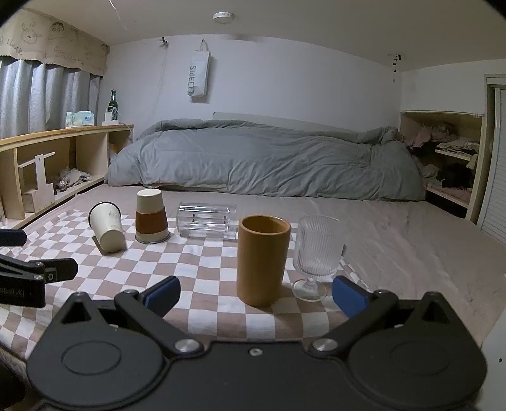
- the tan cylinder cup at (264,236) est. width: 6.5 cm
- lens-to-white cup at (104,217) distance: 41.9 cm
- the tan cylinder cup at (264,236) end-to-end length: 13.4 cm
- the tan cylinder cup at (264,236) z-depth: 29.0 cm
